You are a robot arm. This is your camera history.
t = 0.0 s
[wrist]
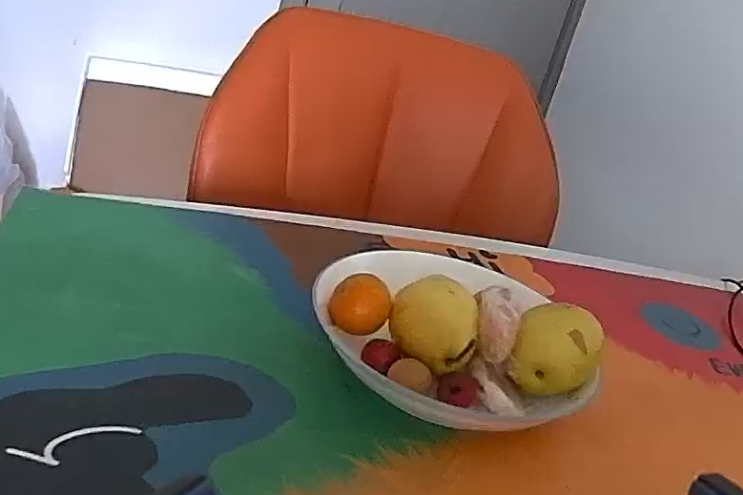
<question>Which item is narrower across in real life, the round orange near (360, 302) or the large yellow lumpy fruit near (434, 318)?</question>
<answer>the round orange</answer>
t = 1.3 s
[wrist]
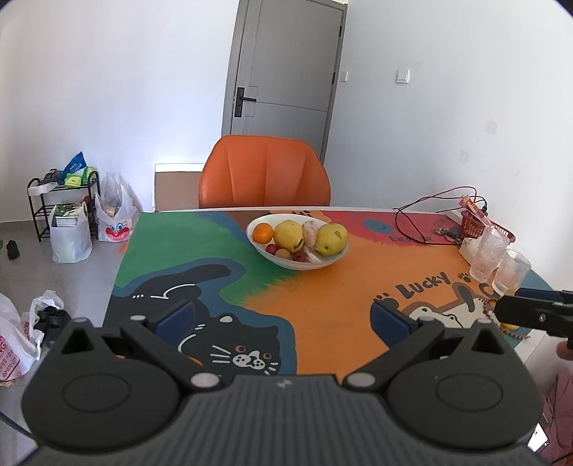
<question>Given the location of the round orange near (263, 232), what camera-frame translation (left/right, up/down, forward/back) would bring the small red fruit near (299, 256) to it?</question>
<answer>left: 0.066 m, up: 0.045 m, forward: 0.023 m</answer>
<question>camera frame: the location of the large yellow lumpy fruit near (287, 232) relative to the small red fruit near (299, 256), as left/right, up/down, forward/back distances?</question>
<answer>left: 0.022 m, up: 0.044 m, forward: 0.010 m</answer>
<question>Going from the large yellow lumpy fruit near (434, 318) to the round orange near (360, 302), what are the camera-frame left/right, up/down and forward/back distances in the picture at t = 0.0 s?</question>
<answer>left: 0.048 m, up: 0.011 m, forward: 0.011 m</answer>
